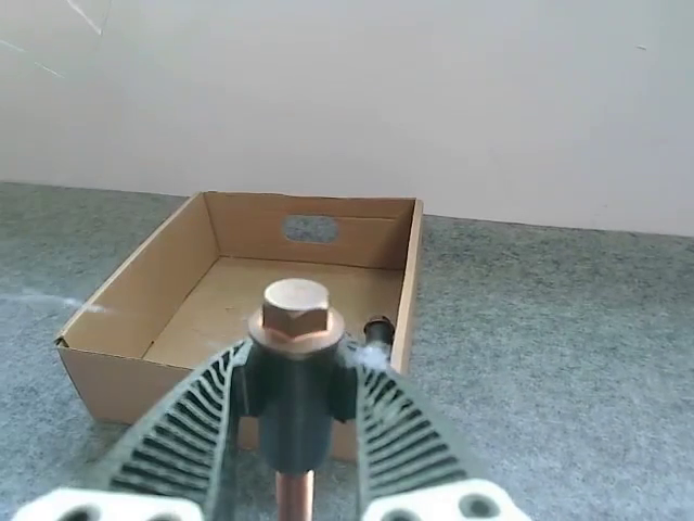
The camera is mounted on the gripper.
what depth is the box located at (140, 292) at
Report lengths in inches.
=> 12.5 inches
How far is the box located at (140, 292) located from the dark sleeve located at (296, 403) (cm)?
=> 24.3 centimetres
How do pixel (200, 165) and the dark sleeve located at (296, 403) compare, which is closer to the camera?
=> the dark sleeve located at (296, 403)
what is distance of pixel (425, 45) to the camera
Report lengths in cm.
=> 38.3 centimetres
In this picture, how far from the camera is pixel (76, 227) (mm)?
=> 546 millimetres
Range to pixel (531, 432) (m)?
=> 0.269 metres
